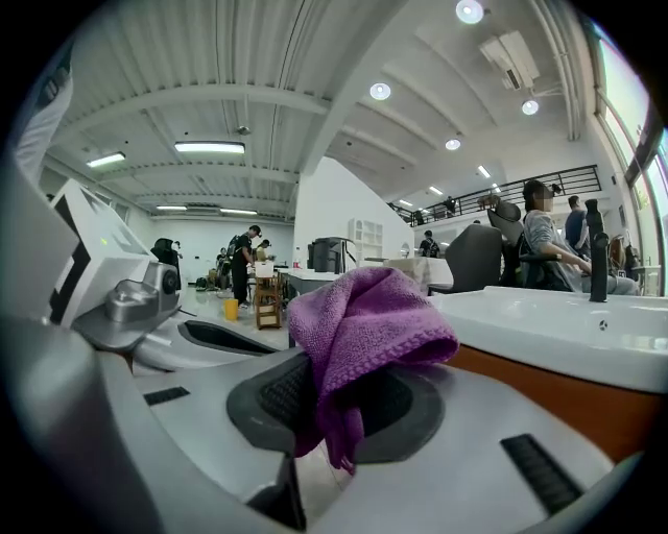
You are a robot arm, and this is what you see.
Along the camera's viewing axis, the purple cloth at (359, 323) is 8 centimetres out.
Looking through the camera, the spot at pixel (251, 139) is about 199 centimetres away.
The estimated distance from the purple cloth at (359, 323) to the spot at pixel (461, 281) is 104 centimetres.
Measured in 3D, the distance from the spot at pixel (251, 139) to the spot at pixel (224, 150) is 49 centimetres.
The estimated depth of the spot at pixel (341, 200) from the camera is 375 centimetres.
